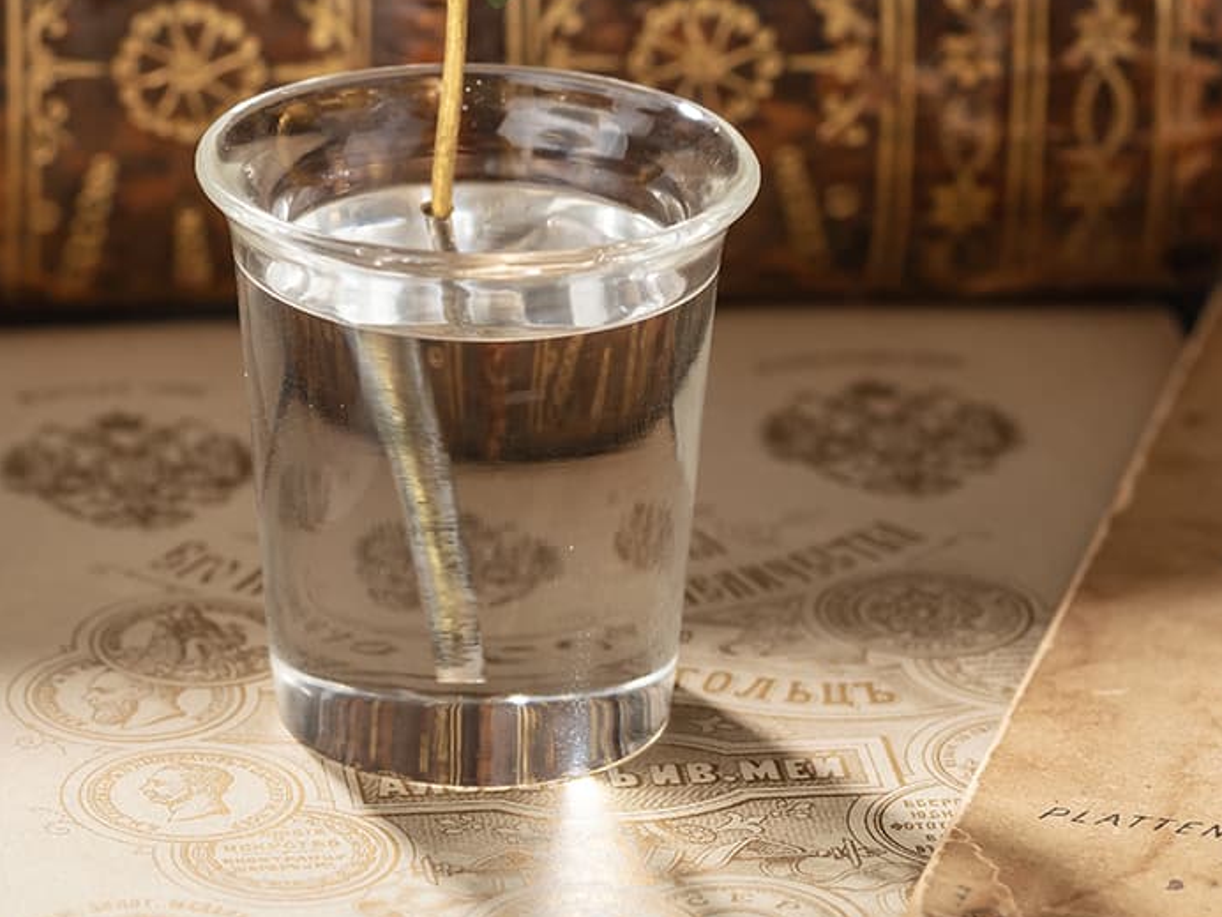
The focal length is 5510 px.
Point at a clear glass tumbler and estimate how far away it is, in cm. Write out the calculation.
Location: (475, 405)
Opposite edges: (475, 785), (481, 66)
Size in pixels = √((481 - 475)² + (785 - 66)²) = 719 px
Real size ≈ 5.4 cm
Depth = focal length · real size / size in pixels = 5510 · 5.4 / 719 = 41.4 cm
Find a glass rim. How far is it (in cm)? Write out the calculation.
Location: (486, 262)
Opposite edges: (198, 177), (758, 188)
Size in pixels = √((758 - 198)² + (188 - 177)²) = 560 px
Real size ≈ 4.1 cm
Depth = focal length · real size / size in pixels = 5510 · 4.1 / 560 = 40.3 cm
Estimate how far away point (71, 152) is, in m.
0.482
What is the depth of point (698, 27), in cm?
48.3
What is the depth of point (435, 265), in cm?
40.1
